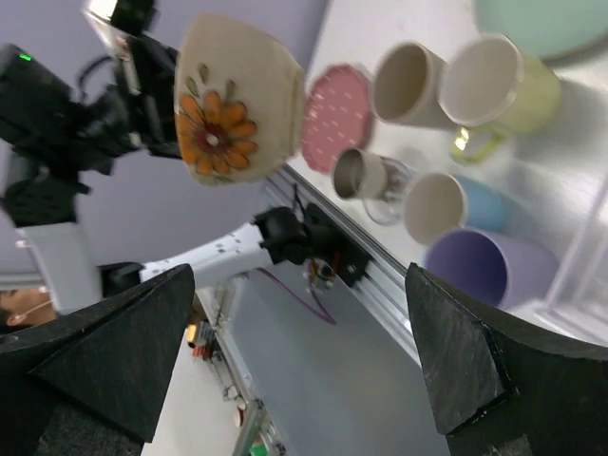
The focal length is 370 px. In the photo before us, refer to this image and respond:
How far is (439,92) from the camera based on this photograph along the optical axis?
1.242 feet

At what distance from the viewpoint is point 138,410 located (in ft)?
0.337

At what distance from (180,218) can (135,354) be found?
0.781 metres

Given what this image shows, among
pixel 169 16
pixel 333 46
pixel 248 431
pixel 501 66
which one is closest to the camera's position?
pixel 501 66

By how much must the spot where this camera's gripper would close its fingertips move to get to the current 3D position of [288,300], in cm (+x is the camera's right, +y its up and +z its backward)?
(-4.6, -14.4, -66.5)

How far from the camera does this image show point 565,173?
382mm

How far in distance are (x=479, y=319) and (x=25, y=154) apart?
1.311ft

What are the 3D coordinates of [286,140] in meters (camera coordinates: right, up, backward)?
(-0.016, 0.055, -0.237)

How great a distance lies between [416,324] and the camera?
133 mm

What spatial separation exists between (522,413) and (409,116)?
0.364 metres

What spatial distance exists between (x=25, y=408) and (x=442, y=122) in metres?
0.432

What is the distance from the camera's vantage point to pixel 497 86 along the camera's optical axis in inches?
14.15

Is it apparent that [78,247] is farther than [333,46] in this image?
No

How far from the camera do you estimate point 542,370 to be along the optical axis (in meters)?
0.060

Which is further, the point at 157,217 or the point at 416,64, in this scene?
the point at 157,217

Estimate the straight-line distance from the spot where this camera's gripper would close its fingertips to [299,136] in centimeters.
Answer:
13.2

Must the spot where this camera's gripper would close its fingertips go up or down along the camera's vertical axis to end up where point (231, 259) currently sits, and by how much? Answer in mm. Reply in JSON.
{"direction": "down", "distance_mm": 34}

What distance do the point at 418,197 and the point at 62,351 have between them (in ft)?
1.303

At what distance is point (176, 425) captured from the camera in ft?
8.372

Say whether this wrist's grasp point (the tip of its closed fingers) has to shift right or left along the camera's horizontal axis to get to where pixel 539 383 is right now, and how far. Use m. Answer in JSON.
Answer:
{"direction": "right", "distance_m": 0.043}

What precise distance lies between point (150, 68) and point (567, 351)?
1.150 feet

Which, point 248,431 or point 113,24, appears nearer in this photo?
point 113,24

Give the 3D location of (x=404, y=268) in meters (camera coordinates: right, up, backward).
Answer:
(0.138, -0.063, -0.555)

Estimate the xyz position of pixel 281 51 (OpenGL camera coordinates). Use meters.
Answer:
(-0.018, 0.108, -0.229)

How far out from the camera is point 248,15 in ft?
2.306

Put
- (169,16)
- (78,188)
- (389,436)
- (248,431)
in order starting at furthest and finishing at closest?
(248,431)
(169,16)
(389,436)
(78,188)

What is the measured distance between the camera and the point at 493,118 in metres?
0.335
